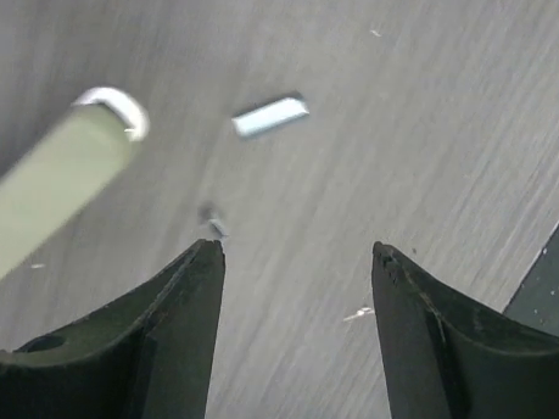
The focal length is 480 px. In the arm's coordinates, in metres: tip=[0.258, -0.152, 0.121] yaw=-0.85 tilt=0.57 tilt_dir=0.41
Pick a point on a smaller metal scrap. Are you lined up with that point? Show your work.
Smaller metal scrap: pixel (264, 117)
Going straight down, the gripper lands at: (256, 160)
Gap right in the picture: about 0.004 m
Gap up in the picture: about 0.023 m
Picture right, in the arm's axes = (cos(yaw), sin(yaw)) = (cos(-0.85), sin(-0.85)) = (0.660, -0.751)
Picture up, in the arm's axes = (-sin(yaw), cos(yaw)) = (0.751, 0.660)
Move = gap right * picture right + gap up * picture up = 0.004 * (0.660, -0.751) + 0.023 * (0.751, 0.660) = (0.020, 0.012) m
Goal = tip + move = (0.258, -0.152) + (0.020, 0.012) = (0.278, -0.140) m
Length of the move = sqrt(0.020^2 + 0.012^2) = 0.023 m
Lined up (within 0.02 m)? 0.023 >= 0.02, so no
